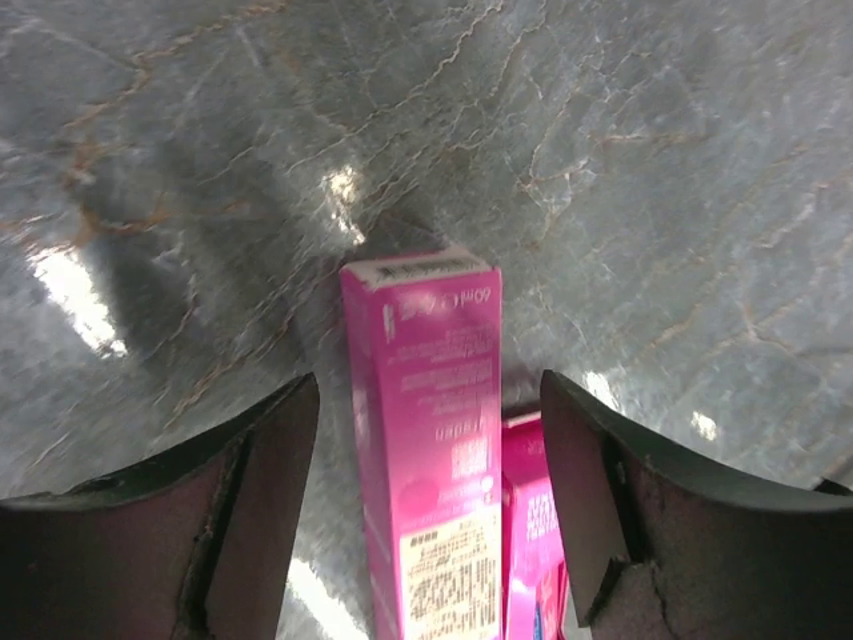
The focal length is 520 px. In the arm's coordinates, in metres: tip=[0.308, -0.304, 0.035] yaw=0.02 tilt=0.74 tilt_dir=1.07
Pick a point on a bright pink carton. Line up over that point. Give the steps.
Bright pink carton: at (421, 312)
Going straight down, the gripper lands at: (428, 387)
Gap right in the image ~ -0.005 m
Gap up in the image ~ 0.025 m
Image right, in the arm's axes = (cos(yaw), sin(yaw)) = (cos(0.02), sin(0.02)) = (1.000, 0.020)
Image up, in the arm's axes = (-sin(yaw), cos(yaw)) = (-0.020, 1.000)
Move = gap right * image right + gap up * image up = -0.005 * (1.000, 0.020) + 0.025 * (-0.020, 1.000) = (-0.005, 0.025) m
Target = tip + move = (0.308, -0.304) + (-0.005, 0.025) = (0.303, -0.279) m
Distance to move = sqrt((-0.005)**2 + 0.025**2) = 0.025 m
Lined up to begin with (within 0.02 m)? 0.025 >= 0.02, so no
